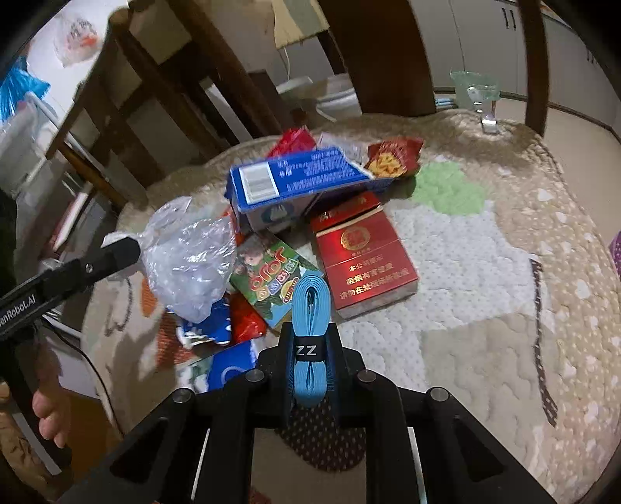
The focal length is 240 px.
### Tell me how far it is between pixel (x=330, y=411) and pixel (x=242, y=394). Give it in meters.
~0.089 m

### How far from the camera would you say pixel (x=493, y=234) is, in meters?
~0.143 m

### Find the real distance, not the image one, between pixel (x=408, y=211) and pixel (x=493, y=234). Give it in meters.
~0.077 m

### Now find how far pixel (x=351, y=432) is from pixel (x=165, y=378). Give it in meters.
~0.188 m

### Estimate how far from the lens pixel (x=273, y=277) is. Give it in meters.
~0.184 m

